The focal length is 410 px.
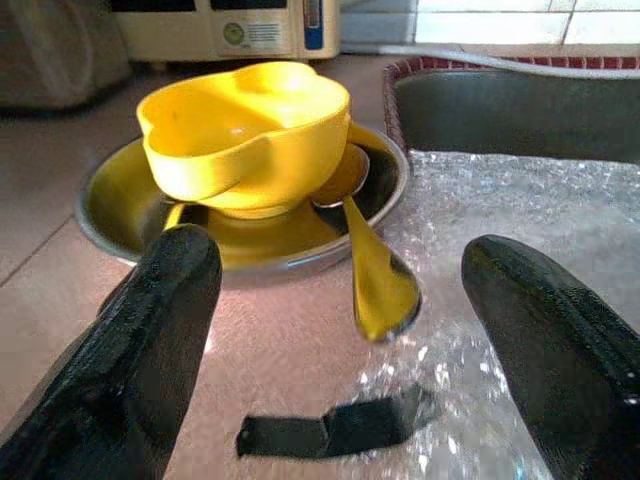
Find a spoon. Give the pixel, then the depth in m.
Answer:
(375, 276), 0.139 m

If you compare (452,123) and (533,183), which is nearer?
(533,183)

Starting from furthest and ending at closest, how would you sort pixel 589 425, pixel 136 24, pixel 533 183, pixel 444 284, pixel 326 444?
pixel 136 24 → pixel 533 183 → pixel 444 284 → pixel 326 444 → pixel 589 425

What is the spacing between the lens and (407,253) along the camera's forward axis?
6.34 inches

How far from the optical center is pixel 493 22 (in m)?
0.506

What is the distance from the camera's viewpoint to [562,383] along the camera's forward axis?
0.220 feet

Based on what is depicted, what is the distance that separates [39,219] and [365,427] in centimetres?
21.3

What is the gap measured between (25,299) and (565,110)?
54.5 cm

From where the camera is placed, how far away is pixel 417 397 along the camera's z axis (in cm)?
11.9

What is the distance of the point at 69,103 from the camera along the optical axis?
330 millimetres

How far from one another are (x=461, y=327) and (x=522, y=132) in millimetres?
443

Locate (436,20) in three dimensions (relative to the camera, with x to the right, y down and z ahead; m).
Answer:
(0.145, -0.279, 0.509)

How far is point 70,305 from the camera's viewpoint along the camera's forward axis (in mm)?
174

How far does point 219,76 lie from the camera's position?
0.243 metres

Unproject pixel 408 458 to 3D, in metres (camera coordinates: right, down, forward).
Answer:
(0.024, 0.061, 0.110)

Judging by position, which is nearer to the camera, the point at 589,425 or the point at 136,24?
the point at 589,425

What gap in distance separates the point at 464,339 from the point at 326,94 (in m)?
0.156

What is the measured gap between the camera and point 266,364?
14.7 cm
